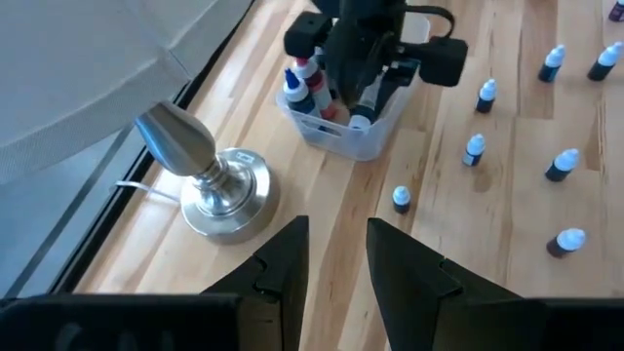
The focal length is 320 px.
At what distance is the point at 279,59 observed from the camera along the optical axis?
56.5 centimetres

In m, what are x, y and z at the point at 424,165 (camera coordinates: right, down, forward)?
(0.140, -0.017, 0.400)

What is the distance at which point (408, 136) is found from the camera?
0.43 metres

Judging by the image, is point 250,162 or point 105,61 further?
point 250,162

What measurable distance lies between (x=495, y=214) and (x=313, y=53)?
10.63 inches

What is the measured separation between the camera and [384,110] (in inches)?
14.99

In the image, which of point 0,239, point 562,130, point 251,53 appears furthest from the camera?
point 0,239

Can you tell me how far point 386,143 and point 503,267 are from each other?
0.20 m

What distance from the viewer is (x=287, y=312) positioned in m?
0.06

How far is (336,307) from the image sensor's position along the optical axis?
1.120 feet

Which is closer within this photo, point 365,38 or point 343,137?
point 365,38

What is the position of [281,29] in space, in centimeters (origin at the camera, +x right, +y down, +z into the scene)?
(-6.4, -28.8, 60.8)

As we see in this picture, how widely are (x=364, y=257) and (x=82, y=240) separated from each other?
403 mm

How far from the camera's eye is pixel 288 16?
24.61 inches

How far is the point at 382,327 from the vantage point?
32.3 centimetres

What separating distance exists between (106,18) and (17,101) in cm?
4.7

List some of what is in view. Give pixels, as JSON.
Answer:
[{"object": "clear plastic tub", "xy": [375, 132]}]

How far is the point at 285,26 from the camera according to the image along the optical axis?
0.61 m
